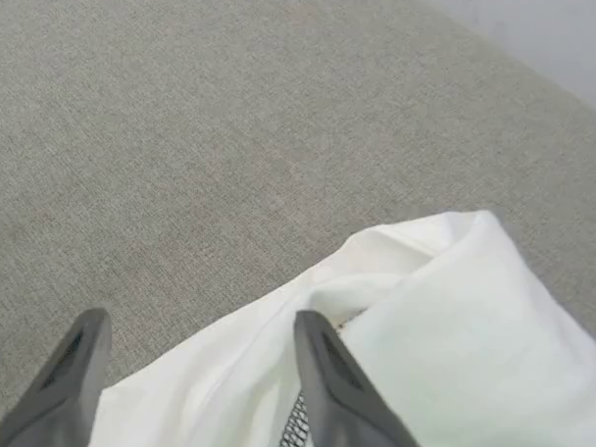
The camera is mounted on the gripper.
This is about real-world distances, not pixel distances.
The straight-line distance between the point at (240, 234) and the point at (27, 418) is 17.0 cm.
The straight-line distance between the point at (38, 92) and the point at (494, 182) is 26.8 cm.
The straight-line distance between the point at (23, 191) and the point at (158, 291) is 9.4 cm.
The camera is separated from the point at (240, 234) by 23.6 cm.
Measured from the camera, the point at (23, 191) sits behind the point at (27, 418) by 16.2 cm.
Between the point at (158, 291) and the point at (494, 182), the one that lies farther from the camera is the point at (494, 182).
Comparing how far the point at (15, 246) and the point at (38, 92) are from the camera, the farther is the point at (38, 92).
